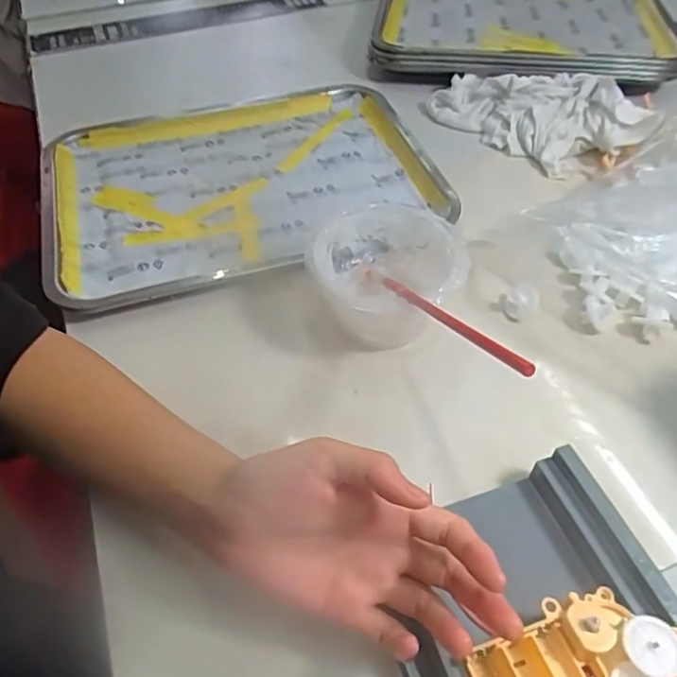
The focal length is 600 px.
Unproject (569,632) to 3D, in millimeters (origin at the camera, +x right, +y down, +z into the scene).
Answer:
(110, 140, 286)

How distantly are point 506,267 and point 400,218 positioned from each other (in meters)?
0.11

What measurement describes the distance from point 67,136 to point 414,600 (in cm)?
54.1

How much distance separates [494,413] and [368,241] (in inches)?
6.59

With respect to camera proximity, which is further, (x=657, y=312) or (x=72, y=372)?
(x=657, y=312)

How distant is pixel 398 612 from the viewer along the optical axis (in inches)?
11.67

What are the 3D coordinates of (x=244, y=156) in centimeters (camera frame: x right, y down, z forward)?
(-9.5, -18.3, 60.3)

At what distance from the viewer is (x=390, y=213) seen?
46.1 cm

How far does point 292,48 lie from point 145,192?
0.33 m

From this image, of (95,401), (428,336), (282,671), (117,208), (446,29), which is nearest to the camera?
(282,671)

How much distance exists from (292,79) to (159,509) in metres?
0.57

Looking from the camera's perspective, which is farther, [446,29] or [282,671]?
[446,29]

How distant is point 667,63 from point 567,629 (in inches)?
24.12

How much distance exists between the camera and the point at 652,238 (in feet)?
1.29

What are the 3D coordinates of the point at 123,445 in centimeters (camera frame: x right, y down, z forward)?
(-12.3, 6.1, 34.4)

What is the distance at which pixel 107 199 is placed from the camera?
561 mm

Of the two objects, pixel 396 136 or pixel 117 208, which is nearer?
pixel 117 208

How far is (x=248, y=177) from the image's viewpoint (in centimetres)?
58.3

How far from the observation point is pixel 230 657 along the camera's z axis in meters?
0.33

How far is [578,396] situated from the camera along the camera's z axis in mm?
424

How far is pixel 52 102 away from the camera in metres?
0.67

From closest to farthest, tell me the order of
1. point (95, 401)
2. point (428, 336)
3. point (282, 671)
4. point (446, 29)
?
point (282, 671) → point (95, 401) → point (428, 336) → point (446, 29)

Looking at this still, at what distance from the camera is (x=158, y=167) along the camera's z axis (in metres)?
0.59
